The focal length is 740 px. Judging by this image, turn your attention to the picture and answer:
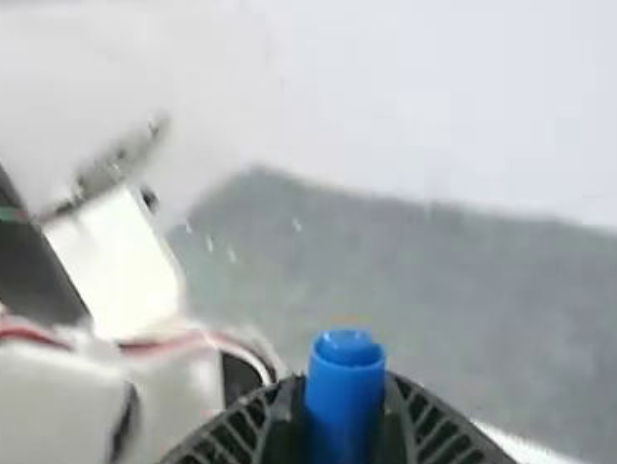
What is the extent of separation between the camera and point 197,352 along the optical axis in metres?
0.19

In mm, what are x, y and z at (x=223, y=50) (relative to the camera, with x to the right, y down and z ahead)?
(-76, -164, 692)

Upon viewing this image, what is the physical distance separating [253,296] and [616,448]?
0.34 metres

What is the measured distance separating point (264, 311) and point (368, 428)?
0.51 meters

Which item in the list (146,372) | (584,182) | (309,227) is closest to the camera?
(146,372)

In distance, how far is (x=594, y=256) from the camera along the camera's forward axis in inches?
20.69

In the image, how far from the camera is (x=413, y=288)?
580mm

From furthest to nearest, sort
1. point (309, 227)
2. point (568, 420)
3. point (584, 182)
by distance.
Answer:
point (309, 227)
point (584, 182)
point (568, 420)

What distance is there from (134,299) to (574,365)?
1.127 feet

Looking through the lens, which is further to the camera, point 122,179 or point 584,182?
point 584,182

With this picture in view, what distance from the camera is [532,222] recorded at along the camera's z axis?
0.58 m

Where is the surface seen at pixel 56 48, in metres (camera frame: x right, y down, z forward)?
(-0.281, -0.206, 0.883)

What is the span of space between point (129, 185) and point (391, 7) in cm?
37.3

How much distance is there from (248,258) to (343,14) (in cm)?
24.5

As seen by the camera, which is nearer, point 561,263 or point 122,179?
point 122,179

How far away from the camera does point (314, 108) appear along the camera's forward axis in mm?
668

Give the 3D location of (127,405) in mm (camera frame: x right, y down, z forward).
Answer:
(-42, 41, 179)

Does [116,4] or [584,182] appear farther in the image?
[116,4]

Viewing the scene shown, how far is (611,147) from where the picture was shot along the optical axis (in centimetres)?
49.2

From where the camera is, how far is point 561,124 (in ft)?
1.66

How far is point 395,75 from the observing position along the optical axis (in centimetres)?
57.7

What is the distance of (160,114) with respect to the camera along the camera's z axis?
0.84 metres

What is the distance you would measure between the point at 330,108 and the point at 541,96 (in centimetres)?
20.7
